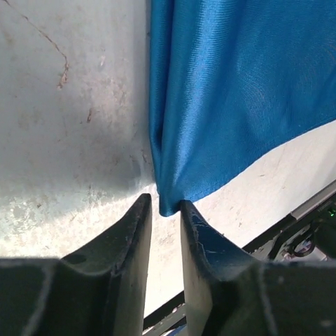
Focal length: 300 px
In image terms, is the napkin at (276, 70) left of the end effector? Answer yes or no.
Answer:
no
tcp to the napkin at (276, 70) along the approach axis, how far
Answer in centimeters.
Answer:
About 6.3 centimeters, forward only.
